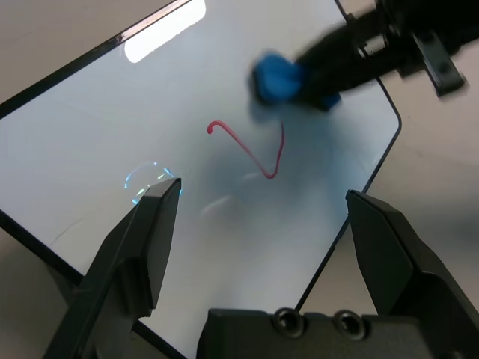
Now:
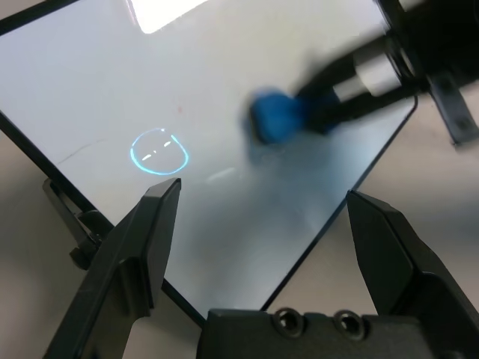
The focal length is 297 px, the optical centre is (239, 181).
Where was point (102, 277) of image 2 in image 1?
on the gripper
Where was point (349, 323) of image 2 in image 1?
on the gripper
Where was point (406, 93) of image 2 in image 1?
moved
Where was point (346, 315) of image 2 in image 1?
on the gripper
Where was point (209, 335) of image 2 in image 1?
on the gripper
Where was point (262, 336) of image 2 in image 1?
on the gripper
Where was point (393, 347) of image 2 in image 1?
on the gripper
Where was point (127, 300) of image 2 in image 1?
on the gripper
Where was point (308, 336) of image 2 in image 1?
on the gripper
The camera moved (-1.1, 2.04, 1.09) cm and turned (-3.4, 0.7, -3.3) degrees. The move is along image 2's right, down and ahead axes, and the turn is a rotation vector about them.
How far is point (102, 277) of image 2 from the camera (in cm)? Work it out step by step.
Match in image 1: it moves with the camera, so can't triangulate
Depth: about 7.1 cm
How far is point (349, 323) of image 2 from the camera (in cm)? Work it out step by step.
Match in image 1: it moves with the camera, so can't triangulate
Depth: about 6.2 cm
